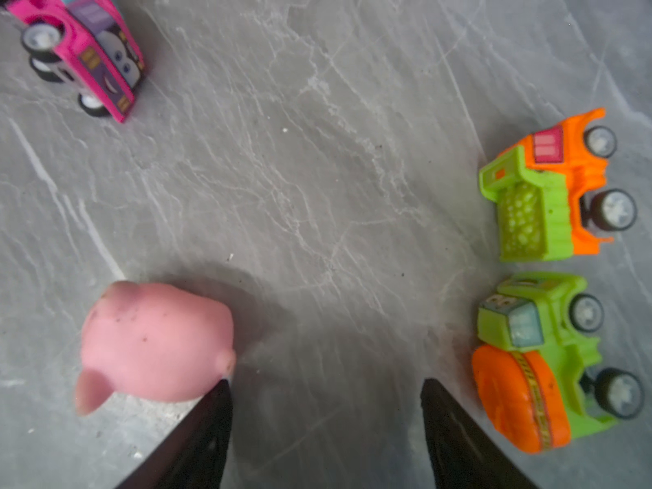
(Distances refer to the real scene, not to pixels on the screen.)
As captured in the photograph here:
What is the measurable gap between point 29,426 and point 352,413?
11.1cm

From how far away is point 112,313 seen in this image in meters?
0.08

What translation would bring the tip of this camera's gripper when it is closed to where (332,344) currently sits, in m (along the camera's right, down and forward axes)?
(0.004, -0.012, 0.010)

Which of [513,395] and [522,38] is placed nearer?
[513,395]

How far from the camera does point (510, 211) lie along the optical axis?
0.10 meters

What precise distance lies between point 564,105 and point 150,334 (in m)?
0.19

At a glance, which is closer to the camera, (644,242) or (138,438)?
(138,438)

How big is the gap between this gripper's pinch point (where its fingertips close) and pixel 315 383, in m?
0.008

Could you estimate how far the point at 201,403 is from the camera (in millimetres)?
82

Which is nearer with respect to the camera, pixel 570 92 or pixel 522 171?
pixel 522 171

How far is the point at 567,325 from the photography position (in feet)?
0.28

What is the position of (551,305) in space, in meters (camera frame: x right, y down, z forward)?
(0.070, 0.017, 0.085)

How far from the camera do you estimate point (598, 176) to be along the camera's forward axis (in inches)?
3.57

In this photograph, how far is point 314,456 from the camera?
3.98 inches

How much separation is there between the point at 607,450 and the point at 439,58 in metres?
0.17

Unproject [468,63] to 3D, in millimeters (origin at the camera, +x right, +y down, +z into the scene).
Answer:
(65, -77, 122)

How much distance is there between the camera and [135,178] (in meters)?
0.10

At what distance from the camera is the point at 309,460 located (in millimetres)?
101

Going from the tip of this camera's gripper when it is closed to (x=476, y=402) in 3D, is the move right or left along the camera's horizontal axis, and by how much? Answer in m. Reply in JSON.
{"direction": "right", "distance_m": 0.059}

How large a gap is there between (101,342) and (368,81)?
5.10 inches

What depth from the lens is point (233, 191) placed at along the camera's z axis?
108 mm

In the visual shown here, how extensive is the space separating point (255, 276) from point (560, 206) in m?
0.11

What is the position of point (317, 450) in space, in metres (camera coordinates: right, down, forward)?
(-0.003, 0.069, 0.101)

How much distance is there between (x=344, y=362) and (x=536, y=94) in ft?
0.46

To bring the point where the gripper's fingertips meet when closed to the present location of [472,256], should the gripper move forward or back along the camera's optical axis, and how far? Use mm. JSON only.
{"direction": "forward", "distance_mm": 18}
